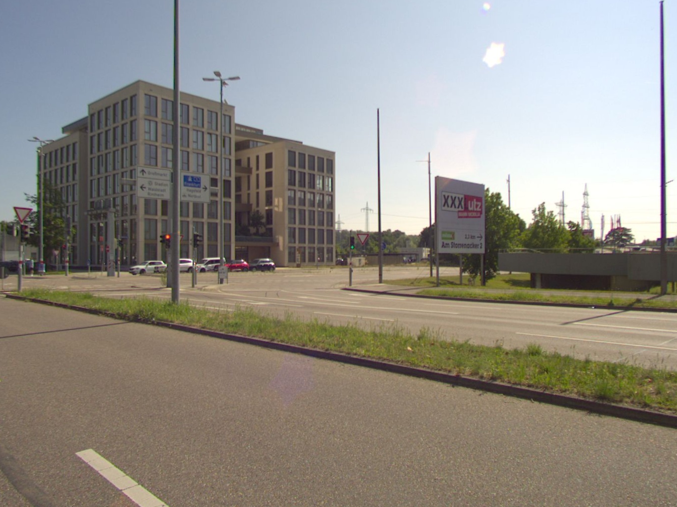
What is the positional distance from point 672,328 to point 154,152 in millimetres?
70926

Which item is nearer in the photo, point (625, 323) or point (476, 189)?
point (625, 323)

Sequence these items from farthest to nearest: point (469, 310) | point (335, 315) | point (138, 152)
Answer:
point (138, 152), point (469, 310), point (335, 315)

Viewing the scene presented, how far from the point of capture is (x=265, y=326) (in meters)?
9.24

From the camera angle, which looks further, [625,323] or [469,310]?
[469,310]

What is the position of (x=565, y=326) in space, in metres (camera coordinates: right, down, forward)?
(5.30, 1.66, 11.97)

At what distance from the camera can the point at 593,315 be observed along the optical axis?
1501 centimetres

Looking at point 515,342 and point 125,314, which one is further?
point 125,314

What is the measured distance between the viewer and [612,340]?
31.2ft

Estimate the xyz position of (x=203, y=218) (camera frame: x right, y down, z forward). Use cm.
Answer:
(-2135, -548, 7767)

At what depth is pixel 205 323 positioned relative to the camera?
9964mm

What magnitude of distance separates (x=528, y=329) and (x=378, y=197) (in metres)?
22.7

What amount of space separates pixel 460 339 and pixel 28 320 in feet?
35.0

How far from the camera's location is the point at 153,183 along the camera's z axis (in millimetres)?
27495

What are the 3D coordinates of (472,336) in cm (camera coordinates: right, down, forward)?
(263, 158, 995)

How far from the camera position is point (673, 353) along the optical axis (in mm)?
8007

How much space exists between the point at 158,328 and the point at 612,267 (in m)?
27.7

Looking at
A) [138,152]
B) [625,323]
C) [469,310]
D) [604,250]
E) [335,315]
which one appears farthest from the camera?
[138,152]

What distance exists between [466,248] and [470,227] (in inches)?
50.7

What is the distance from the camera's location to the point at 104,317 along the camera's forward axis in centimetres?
1233

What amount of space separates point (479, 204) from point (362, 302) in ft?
45.8

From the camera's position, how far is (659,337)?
9996 millimetres

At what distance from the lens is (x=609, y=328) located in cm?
1146
